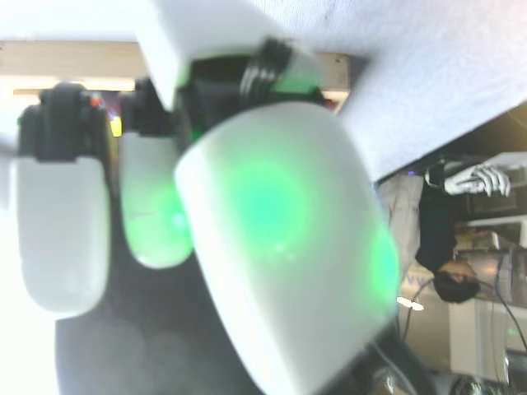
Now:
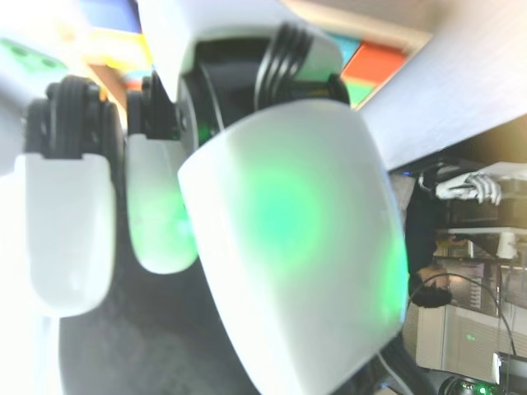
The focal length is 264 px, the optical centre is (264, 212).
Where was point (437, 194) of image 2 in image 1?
[446, 189]
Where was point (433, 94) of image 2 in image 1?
[387, 118]
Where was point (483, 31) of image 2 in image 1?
[407, 69]
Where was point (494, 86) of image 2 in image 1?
[441, 105]
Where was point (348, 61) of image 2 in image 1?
hidden
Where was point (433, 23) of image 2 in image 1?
[359, 70]
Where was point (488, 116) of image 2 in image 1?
[449, 128]
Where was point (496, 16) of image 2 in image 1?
[412, 58]
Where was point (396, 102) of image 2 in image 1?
[356, 128]
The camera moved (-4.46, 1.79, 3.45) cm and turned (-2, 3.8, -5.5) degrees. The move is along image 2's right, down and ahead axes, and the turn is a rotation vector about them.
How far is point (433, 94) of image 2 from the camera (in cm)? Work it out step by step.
Match in image 1: (387, 118)
Lens distortion: too large to triangulate
Depth by eye: about 25.6 cm
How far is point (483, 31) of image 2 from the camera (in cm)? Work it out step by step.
Match in image 1: (407, 69)
Lens distortion: too large to triangulate
Depth by eye: about 17.5 cm
